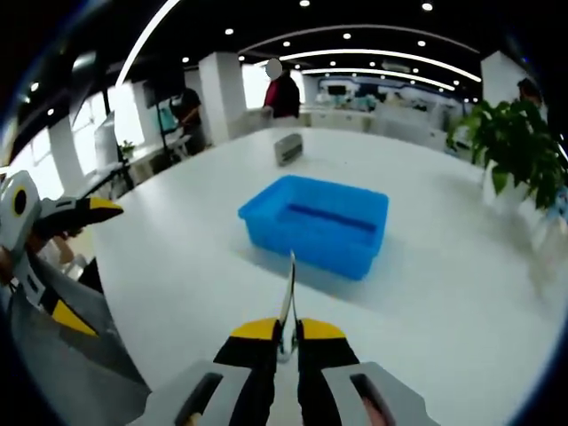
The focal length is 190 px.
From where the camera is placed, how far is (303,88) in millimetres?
4622

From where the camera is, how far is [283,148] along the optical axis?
18.24 inches

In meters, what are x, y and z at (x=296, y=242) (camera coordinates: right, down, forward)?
(0.011, 0.018, 0.207)

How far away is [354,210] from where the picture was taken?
268 millimetres

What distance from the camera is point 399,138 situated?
1213 mm

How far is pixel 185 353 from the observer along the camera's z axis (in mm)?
136

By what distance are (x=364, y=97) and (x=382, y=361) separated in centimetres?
572.7

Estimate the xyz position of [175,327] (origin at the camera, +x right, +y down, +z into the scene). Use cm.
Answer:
(-12.3, 11.2, 15.9)

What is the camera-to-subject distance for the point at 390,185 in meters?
0.373

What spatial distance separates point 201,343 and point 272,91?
6.558ft

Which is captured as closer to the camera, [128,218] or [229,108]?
[128,218]

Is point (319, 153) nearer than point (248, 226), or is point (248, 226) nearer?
point (248, 226)

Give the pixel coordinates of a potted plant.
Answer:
(510, 146)

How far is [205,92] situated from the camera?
296.2 cm

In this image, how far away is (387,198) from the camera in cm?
22.8

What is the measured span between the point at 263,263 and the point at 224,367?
0.180m

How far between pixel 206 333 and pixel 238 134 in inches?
162.95

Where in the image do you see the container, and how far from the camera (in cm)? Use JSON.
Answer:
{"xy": [319, 223], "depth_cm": 27.8}

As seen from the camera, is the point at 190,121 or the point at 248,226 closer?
the point at 248,226
